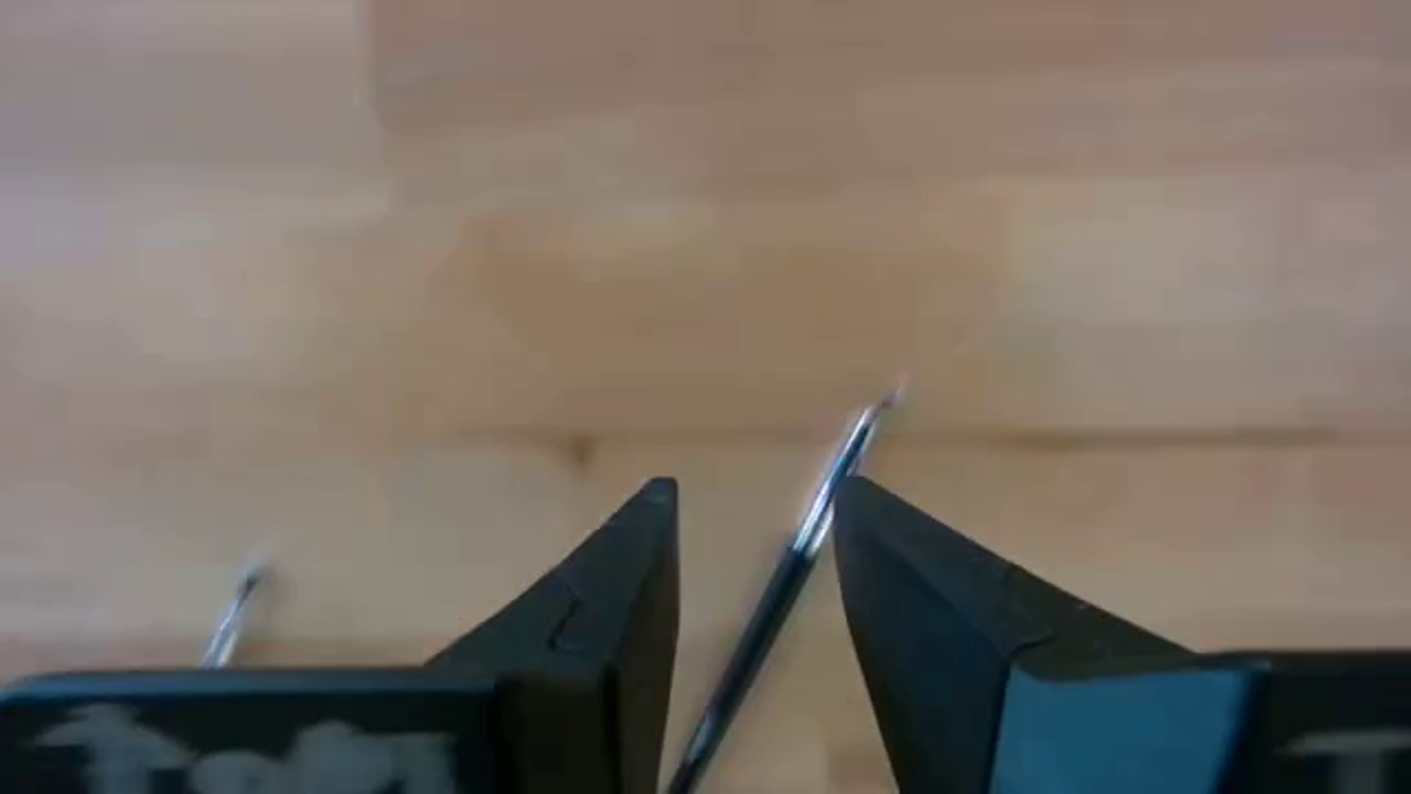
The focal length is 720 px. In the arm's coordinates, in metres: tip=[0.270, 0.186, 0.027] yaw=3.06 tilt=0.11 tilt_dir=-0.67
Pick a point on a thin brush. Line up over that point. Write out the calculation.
Thin brush: pixel (794, 563)
Spot straight below the gripper: (771, 419)
Gap right in the image ≈ 0.006 m
Gap up in the image ≈ -0.034 m
Image right, in the arm's axes = (cos(yaw), sin(yaw)) = (cos(3.06), sin(3.06)) = (-0.997, 0.082)
Image up, in the arm's axes = (-sin(yaw), cos(yaw)) = (-0.082, -0.997)
Move = gap right × image right + gap up × image up = 0.006 × (-0.997, 0.082) + (-0.034) × (-0.082, -0.997) = (-0.003, 0.034) m
Goal = tip + move = (0.270, 0.186) + (-0.003, 0.034) = (0.267, 0.220) m
Length of the move = √((-0.003)² + 0.034²) = 0.034 m
Lined up to begin with (within 0.02 m)? 0.034 ≥ 0.02, so no
